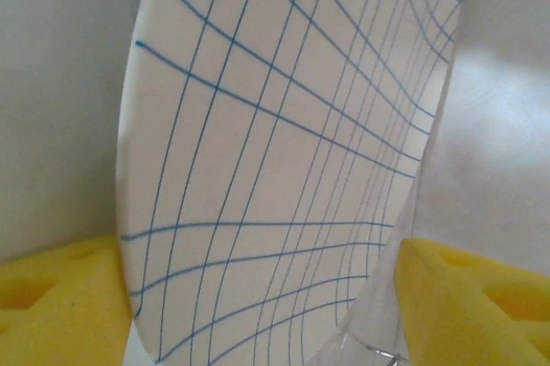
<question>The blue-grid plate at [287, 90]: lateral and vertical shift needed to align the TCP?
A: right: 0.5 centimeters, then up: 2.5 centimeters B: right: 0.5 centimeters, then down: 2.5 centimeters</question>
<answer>A</answer>
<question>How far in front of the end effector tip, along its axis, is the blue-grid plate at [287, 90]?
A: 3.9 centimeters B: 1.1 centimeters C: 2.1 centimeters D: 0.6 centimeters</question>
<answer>A</answer>
